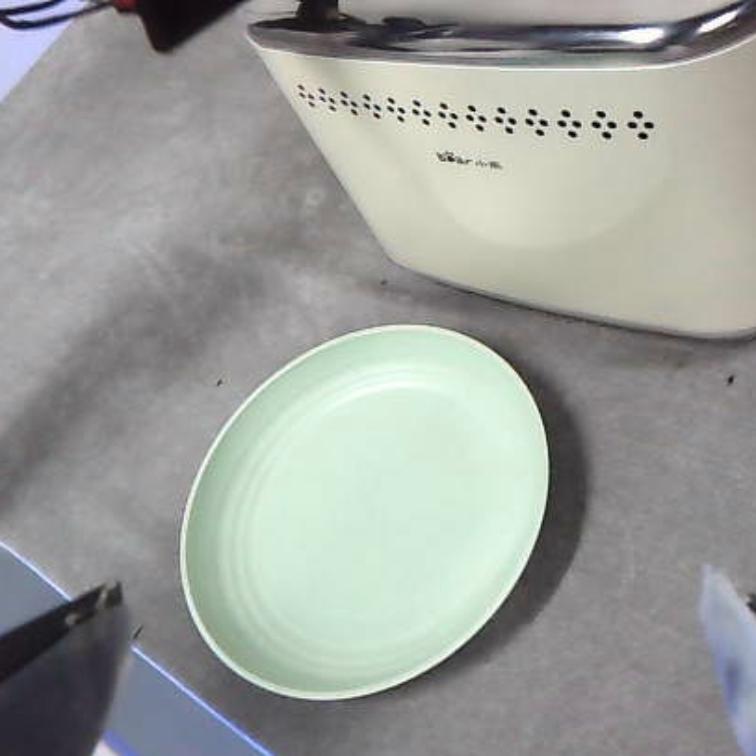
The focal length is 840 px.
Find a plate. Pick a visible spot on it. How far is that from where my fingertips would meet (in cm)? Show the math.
Where the fingertips would meet: at (424, 604), depth: about 13.4 cm
Plate: at (216, 467), depth: about 45.4 cm
Ahead = object depth - fingertip depth = 45.4 - 13.4 = 32.0 cm
Right of the fingertips: about -11.3 cm
Down from the fingertips: about -1.3 cm
Straight-line distance = sqrt(ahead^2 + right^2 + down^2) = sqrt(32.0^2 + (-11.3)^2 + (-1.3)^2) = 34.0 cm
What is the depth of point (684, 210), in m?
0.32
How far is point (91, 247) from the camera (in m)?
0.63
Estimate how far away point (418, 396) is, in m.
0.44
